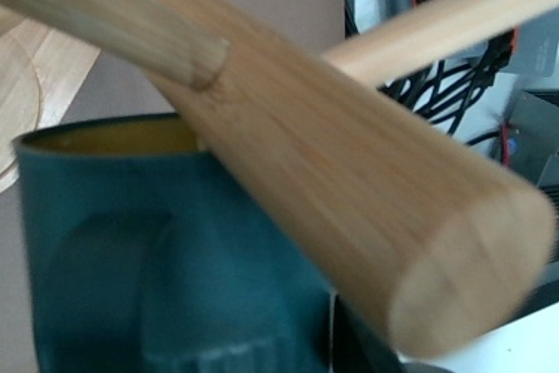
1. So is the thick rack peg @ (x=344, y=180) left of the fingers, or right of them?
Right, I think.
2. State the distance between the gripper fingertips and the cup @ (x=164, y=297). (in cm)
6.5 centimetres.
